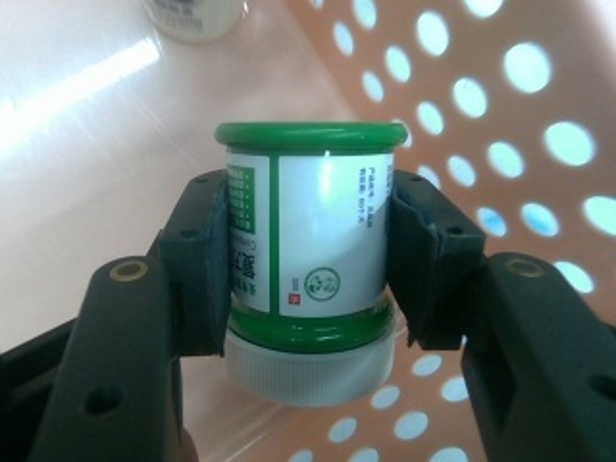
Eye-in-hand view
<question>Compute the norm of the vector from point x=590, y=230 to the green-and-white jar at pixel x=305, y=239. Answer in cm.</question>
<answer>~5.5 centimetres</answer>
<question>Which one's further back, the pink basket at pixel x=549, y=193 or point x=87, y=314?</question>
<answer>the pink basket at pixel x=549, y=193</answer>
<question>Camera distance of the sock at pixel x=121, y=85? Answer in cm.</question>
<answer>not in view</answer>
